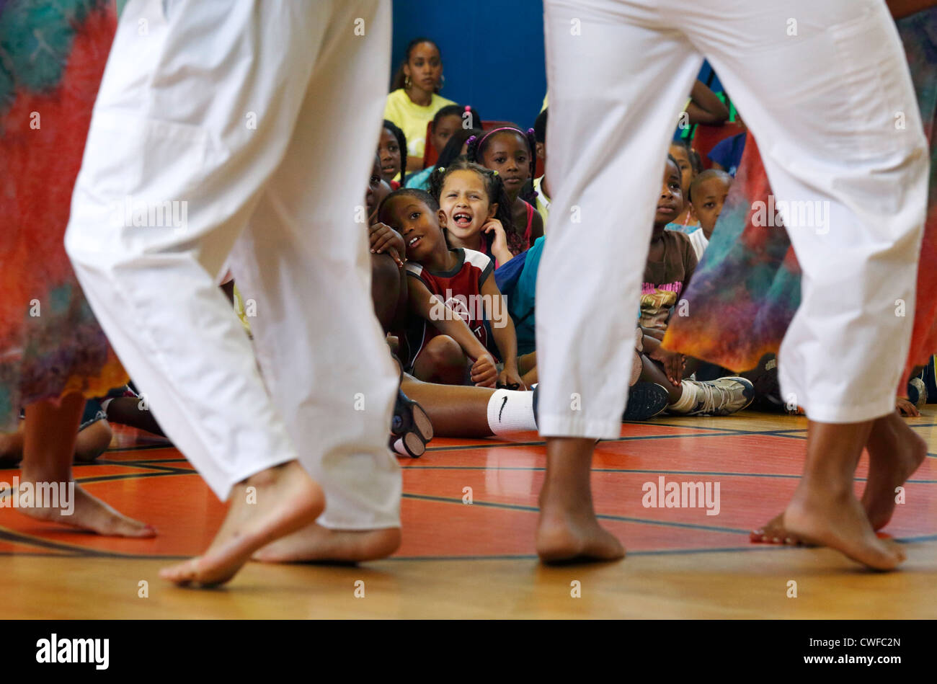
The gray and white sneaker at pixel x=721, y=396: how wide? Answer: Something like 0.09 m.
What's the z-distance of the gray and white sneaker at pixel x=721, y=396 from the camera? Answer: The gray and white sneaker at pixel x=721, y=396 sits about 4.72 m away.
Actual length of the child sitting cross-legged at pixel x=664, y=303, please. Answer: Best guess, 0.69 m.
